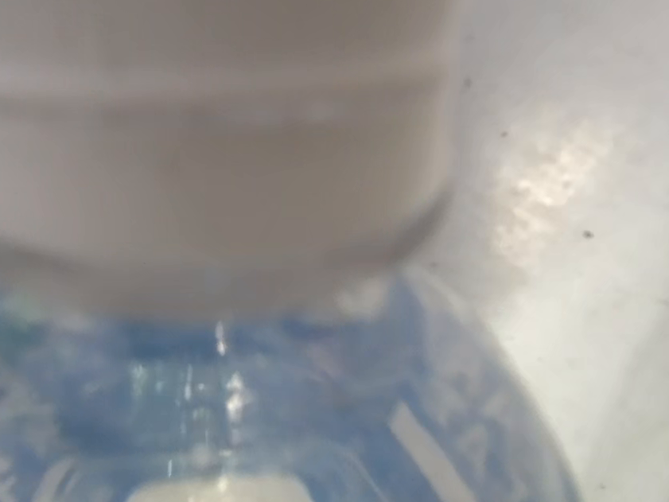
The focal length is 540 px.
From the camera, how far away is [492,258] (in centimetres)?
10.0

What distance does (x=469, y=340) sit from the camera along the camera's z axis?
4.23 inches

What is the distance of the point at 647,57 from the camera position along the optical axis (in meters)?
0.09

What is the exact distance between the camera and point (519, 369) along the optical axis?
11.1cm

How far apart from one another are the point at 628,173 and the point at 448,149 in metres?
0.03

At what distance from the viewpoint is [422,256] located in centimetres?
10.1

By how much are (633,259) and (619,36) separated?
0.03 meters

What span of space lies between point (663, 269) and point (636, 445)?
1.46 inches

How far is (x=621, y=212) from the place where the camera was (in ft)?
0.31

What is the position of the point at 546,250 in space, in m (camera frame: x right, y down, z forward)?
(0.034, 0.000, 0.099)

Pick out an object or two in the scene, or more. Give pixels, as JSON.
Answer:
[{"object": "clear blue-labelled bottle", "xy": [211, 445]}]

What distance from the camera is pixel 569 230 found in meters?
0.10

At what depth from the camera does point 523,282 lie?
102 millimetres

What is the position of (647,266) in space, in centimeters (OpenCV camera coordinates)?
(4.9, 0.2, 10.0)
